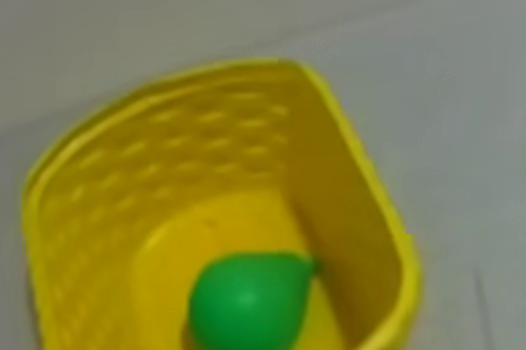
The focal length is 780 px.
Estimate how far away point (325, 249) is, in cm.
50.2
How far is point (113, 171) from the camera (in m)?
0.492
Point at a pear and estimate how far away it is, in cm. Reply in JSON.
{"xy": [249, 305], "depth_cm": 44.1}
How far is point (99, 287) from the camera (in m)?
0.484
